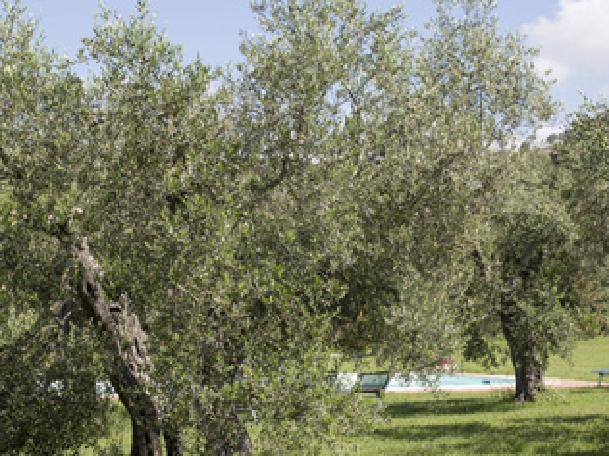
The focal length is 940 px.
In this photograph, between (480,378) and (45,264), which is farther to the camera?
(480,378)

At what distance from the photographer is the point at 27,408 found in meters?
11.7

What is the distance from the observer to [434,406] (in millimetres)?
26603

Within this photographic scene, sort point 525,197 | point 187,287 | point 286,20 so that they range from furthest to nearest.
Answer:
point 525,197, point 286,20, point 187,287

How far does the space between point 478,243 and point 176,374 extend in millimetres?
12042

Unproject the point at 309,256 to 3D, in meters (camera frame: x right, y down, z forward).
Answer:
(0.06, 0.38, 12.21)

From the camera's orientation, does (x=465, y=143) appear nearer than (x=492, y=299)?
Yes

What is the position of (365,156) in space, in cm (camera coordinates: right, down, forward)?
(92, -109, 1466)

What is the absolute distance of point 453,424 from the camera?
2145cm

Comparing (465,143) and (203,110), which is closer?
(203,110)

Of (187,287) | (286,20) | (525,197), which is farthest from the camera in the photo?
(525,197)

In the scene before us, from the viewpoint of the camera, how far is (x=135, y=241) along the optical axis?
11.6 m

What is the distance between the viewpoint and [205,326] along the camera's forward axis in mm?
10996

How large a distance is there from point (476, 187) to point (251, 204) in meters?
5.55

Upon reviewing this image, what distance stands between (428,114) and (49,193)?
708 cm

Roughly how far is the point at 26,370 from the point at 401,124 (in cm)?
723

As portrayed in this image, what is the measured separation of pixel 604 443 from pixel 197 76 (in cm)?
997

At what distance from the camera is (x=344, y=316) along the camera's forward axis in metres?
19.7

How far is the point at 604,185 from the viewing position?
20.1 metres

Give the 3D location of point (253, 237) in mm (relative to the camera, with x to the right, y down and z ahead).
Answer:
(-653, 125, 11984)

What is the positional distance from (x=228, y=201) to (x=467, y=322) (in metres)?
10.2

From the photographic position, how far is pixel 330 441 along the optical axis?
36.4 ft

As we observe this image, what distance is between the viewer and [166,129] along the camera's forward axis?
1179cm
